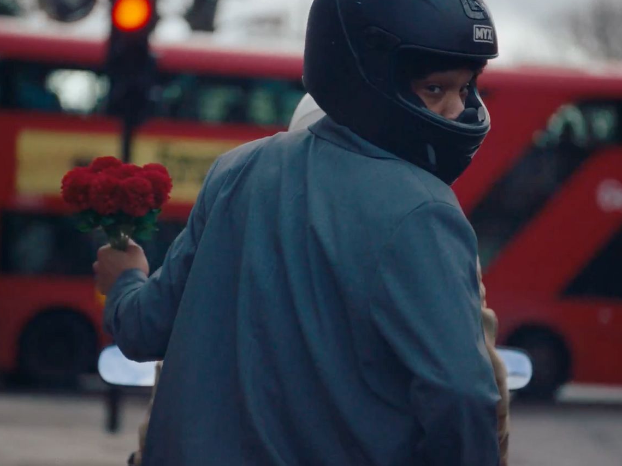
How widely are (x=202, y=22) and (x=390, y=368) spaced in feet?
62.7

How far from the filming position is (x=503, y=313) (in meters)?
14.3

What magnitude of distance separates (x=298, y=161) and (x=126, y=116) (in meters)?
7.31

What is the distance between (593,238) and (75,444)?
7416mm

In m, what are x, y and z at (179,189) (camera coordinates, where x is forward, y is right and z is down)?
(13.47, -1.40, -0.47)

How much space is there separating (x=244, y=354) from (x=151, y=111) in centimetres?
752

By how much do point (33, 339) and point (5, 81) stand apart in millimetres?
2843

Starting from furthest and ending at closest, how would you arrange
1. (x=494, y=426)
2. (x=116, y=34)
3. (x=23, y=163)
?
(x=23, y=163), (x=116, y=34), (x=494, y=426)

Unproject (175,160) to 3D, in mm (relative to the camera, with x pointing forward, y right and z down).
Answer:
(13755, -1475, -794)

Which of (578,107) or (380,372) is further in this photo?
(578,107)

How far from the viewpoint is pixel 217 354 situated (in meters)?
1.92

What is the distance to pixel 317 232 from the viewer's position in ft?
6.01

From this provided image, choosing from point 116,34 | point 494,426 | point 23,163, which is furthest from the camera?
point 23,163

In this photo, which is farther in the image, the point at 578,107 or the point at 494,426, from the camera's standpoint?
the point at 578,107

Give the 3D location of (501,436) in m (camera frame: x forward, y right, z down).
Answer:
(2.33, 0.35, 0.37)

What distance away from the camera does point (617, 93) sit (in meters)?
14.5

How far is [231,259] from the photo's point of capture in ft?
6.46

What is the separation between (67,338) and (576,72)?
21.5 feet

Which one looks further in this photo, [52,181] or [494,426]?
[52,181]

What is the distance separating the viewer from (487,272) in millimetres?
14194

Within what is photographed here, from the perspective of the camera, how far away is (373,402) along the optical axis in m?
1.79

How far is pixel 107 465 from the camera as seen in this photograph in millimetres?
7837

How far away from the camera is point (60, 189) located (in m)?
2.38
